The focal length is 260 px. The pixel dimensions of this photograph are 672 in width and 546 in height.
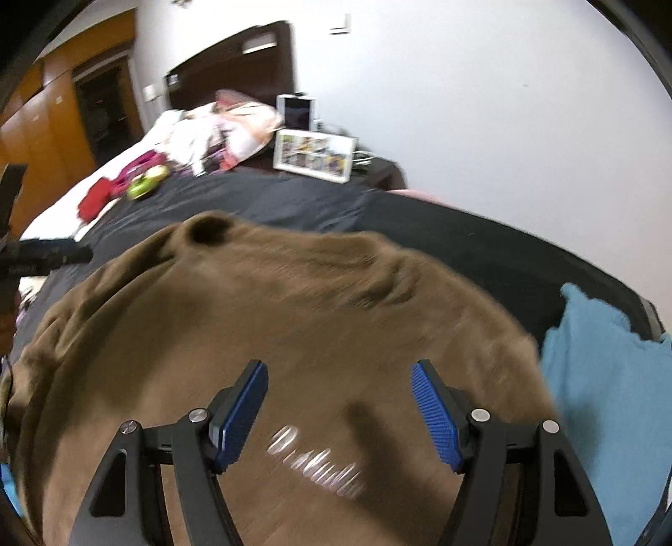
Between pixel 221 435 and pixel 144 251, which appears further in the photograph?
pixel 144 251

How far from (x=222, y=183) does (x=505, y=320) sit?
0.439m

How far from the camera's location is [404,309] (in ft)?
0.662

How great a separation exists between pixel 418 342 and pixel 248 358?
0.413 feet

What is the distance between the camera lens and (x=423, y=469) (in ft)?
0.417

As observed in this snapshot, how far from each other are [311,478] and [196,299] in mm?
177

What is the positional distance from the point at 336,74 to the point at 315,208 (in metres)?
0.796

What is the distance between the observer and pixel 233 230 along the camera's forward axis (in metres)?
0.257

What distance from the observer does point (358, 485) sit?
4.89 inches

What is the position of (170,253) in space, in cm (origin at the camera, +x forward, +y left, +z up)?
(24.6, 19.1, 4.8)

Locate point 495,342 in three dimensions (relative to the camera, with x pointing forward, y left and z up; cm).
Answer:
(15.9, -11.1, -3.4)

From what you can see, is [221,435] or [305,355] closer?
[221,435]

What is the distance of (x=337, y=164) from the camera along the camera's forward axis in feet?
2.206

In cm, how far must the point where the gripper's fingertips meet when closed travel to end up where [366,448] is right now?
6.1

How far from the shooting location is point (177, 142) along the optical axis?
97.2 cm

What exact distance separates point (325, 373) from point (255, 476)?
0.283 feet

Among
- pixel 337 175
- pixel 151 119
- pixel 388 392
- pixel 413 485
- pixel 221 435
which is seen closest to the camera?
pixel 221 435

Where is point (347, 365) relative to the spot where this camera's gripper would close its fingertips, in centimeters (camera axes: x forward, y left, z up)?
(4.6, -0.4, -1.2)

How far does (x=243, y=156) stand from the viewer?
0.855 m

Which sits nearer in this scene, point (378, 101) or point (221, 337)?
point (221, 337)

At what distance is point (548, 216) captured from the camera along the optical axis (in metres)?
0.578

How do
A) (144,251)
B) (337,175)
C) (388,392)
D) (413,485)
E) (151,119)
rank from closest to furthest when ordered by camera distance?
(413,485) < (388,392) < (144,251) < (337,175) < (151,119)

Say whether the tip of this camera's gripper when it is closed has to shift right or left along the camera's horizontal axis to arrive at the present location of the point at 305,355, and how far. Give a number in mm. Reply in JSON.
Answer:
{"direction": "left", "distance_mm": 25}

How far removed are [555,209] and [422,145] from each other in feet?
1.578

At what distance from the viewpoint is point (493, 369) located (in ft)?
0.510

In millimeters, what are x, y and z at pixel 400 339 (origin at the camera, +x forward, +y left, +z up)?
(186, -45, -33)

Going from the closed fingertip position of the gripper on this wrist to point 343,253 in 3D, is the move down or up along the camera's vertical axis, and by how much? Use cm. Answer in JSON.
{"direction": "up", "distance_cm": 7.4}
